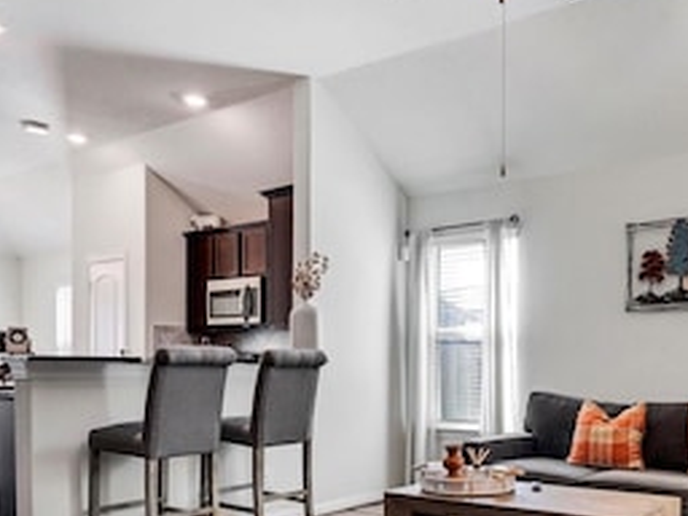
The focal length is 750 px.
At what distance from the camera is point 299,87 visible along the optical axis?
18.1 feet

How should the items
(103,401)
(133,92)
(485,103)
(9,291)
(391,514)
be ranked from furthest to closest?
(9,291) > (133,92) > (485,103) > (103,401) > (391,514)

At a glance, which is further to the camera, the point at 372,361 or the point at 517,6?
the point at 372,361

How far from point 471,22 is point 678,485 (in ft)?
9.36

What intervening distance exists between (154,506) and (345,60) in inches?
118

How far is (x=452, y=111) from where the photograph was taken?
5.27 m

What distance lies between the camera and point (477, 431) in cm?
540

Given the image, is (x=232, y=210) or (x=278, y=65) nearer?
(x=278, y=65)

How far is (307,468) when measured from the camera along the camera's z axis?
14.4ft

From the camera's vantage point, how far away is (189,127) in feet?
21.9

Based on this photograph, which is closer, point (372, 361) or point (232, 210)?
point (372, 361)

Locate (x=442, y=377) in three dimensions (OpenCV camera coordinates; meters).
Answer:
(0.77, 0.93, 5.74)

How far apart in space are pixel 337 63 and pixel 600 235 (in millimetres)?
2056

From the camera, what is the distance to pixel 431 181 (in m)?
5.89

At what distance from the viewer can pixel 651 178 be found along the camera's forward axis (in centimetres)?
472

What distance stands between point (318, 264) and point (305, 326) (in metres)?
0.43

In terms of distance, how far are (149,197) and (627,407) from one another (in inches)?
194

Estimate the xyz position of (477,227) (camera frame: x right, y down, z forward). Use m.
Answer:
(1.01, -0.22, 5.60)

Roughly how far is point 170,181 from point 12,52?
2210mm

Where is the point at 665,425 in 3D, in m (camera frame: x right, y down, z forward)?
(1.87, 0.97, 4.06)

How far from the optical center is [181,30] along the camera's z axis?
494cm

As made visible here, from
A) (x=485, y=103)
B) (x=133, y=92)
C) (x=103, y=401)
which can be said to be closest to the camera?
(x=103, y=401)

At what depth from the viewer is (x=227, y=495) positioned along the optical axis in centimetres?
469
